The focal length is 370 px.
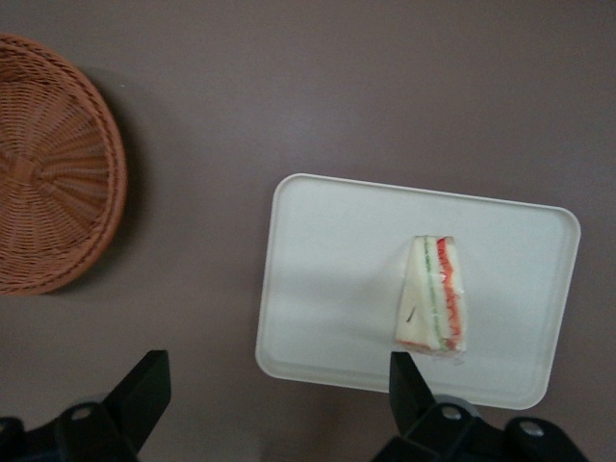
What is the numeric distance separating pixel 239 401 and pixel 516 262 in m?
0.404

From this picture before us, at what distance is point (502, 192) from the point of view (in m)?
0.459

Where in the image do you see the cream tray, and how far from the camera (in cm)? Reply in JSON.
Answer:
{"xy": [318, 290], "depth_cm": 47.9}

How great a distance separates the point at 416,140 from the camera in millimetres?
456

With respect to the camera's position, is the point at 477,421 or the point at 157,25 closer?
the point at 477,421

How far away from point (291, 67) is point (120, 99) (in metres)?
0.215

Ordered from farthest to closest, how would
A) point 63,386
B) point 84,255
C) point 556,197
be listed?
1. point 63,386
2. point 556,197
3. point 84,255

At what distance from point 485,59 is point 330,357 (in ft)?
1.363

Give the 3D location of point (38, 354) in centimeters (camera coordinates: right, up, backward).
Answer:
(-36.7, -16.0, -50.1)

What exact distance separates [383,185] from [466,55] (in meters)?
0.182

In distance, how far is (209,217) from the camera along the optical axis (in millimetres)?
474

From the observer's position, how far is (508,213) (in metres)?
0.460

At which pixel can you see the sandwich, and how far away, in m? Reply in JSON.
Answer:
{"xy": [433, 297], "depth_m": 0.428}

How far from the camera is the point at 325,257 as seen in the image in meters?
0.474

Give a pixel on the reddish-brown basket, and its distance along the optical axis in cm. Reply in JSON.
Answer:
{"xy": [48, 184], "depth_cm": 46.1}

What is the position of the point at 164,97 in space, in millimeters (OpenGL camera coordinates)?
(-181, 171, -458)

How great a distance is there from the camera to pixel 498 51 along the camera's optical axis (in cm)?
44.1

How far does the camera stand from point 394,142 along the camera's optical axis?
17.99 inches

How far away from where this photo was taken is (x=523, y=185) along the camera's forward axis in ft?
1.499

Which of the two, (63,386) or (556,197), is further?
(63,386)
